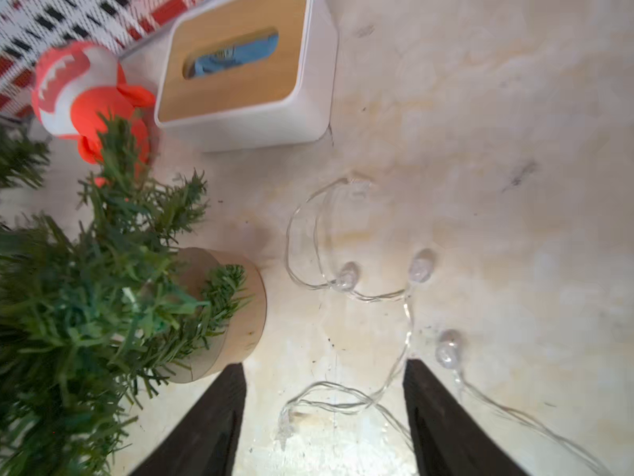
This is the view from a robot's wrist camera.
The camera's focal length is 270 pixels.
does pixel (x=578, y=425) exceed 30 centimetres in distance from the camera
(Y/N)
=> N
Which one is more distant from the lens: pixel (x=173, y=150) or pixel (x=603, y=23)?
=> Pixel (x=173, y=150)
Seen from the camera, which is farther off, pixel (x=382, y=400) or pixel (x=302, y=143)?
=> Pixel (x=302, y=143)
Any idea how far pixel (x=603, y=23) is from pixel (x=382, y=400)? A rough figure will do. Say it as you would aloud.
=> Thirty centimetres
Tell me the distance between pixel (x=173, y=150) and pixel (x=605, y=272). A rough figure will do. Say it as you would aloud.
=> Forty-four centimetres
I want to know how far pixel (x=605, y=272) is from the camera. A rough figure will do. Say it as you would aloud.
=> Sixteen centimetres
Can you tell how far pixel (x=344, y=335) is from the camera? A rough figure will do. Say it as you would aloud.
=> Twenty-three centimetres
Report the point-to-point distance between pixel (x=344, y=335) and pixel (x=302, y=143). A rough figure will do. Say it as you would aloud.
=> Eighteen centimetres
